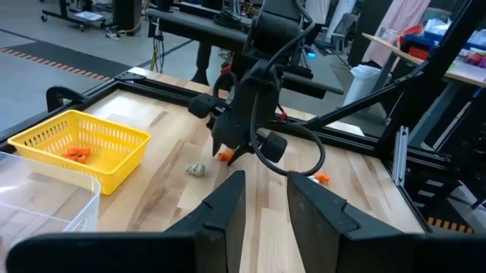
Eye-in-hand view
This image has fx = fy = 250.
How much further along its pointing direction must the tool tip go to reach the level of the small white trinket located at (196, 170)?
approx. 30.2 centimetres
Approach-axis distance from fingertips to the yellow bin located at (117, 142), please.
approx. 29.9 centimetres
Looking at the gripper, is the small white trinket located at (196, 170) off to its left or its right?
left
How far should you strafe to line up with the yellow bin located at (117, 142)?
left by 23.3 centimetres
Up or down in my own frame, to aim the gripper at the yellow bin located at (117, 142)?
down
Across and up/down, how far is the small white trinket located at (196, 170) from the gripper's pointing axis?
left by 10.0 centimetres; down by 15.0 centimetres
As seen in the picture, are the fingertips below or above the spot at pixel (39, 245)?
above
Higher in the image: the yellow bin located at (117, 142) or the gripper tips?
the yellow bin located at (117, 142)
